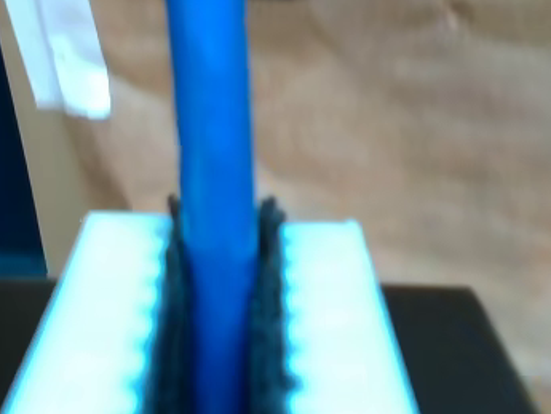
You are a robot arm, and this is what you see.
In terms of distance from the camera, does the spot at column 511, row 18 exceed the spot at column 419, row 197? True or false?
false
Find the distance between the spot at column 326, row 130 and the camera. (in inches)
approximately 20.5 inches
Work out how far the spot at column 267, row 88 is from the spot at column 326, row 130. (in inches)
approximately 1.5 inches
Distance of the spot at column 267, row 88 from the lens? (in inches)
approximately 20.3 inches
How far are the spot at column 438, row 227 and the spot at column 535, row 163 from each other? (in inches)
approximately 2.6 inches
How far does the camera sit from the spot at column 535, row 163? (in inches)
approximately 19.7 inches
From where this photo was taken, how far away is the spot at column 438, row 227? (in inches)
approximately 21.3 inches
What's the distance from my viewpoint to the spot at column 325, row 39? (in inches)
approximately 19.3 inches
